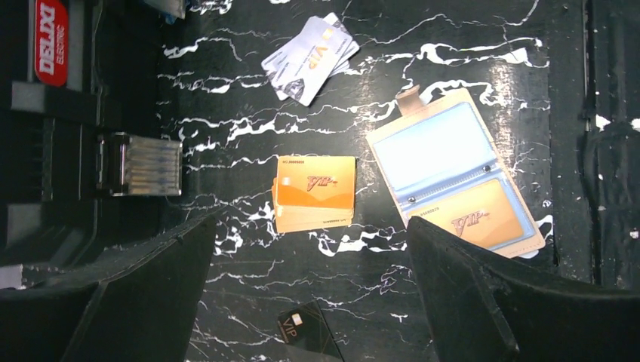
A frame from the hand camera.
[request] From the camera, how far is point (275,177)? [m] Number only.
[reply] 0.368
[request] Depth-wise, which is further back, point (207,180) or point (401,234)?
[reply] point (207,180)
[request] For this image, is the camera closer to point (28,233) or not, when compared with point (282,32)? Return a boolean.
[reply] true
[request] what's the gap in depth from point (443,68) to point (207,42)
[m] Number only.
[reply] 0.087
